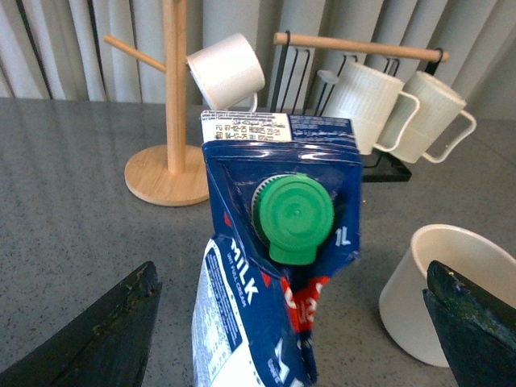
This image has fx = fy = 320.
Input: For grasp planning, which is the physically smaller object: the small white cup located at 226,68 or the green cap located at 294,215? Format: JSON
Output: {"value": "green cap"}
Input: Would a robot that picked up the wooden mug tree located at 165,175 and carried it to the green cap located at 294,215 need to move it farther from the camera or closer to the camera? Format: JSON
Output: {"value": "closer"}
Input: Determine whether the wooden mug tree is down or up from the small white cup in the image. Format: JSON
Output: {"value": "down"}
Input: The green cap located at 294,215 won't move. To reach it, does the small white cup go up or down in the image? Format: JSON
Output: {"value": "down"}
